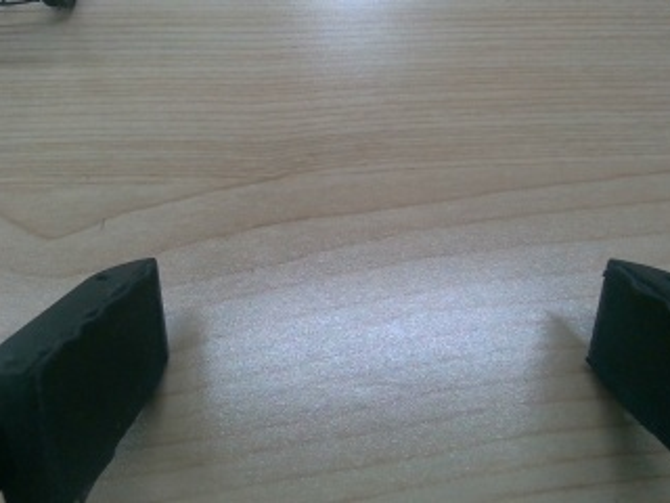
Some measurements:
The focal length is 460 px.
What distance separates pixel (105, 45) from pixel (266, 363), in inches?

Around 4.4 inches, point to point.

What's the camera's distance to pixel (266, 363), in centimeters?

9.2 centimeters or so.

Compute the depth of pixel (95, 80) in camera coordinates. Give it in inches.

Approximately 5.1 inches.

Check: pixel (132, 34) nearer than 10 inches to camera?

Yes

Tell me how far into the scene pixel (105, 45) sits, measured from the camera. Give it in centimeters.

Somewhere near 13.8 centimeters.

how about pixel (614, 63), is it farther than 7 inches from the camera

No

